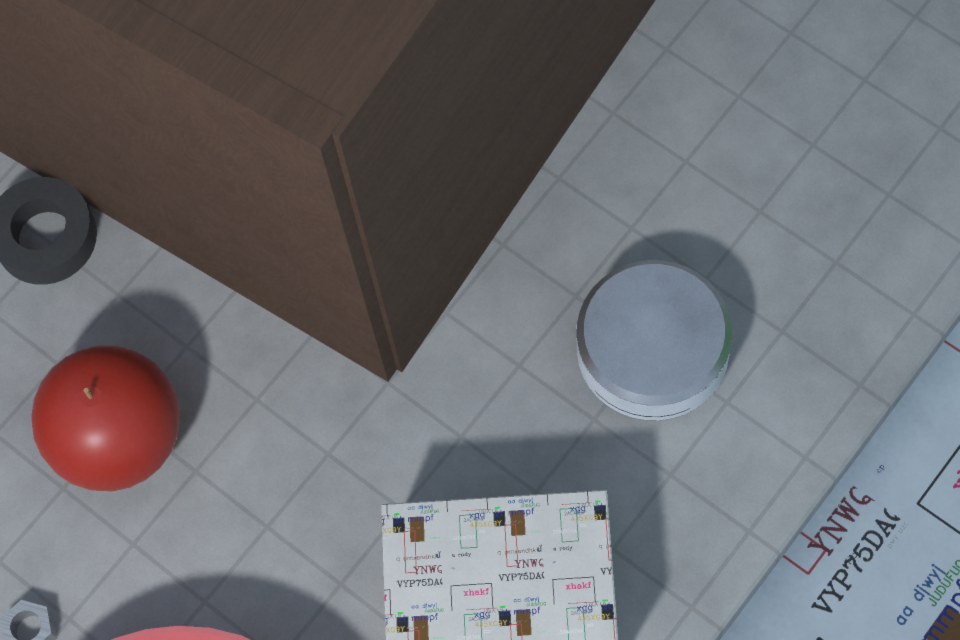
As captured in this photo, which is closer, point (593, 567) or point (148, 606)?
point (593, 567)

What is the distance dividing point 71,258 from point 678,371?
1.155 ft

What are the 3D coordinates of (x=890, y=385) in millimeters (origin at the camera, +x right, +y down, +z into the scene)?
(228, 36, 1133)

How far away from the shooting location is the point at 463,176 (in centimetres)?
106.2

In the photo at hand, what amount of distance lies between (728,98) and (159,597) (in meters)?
0.436

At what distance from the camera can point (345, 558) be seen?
1.115m

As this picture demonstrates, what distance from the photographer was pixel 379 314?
3.504 ft

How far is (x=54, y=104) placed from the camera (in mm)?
1053

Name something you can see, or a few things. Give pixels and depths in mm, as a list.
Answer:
- nut (25, 612): 1104 mm

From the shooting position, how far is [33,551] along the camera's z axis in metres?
1.126

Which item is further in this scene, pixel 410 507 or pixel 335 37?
pixel 410 507

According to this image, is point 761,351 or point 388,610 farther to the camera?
point 761,351

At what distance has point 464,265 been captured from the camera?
1.152 m

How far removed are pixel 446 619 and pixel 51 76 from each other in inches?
13.23

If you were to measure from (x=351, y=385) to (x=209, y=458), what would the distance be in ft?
0.292

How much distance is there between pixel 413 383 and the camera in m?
1.149

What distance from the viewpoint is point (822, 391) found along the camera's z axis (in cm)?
113.4

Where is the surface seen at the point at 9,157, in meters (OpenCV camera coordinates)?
(-0.279, -0.096, 1.213)
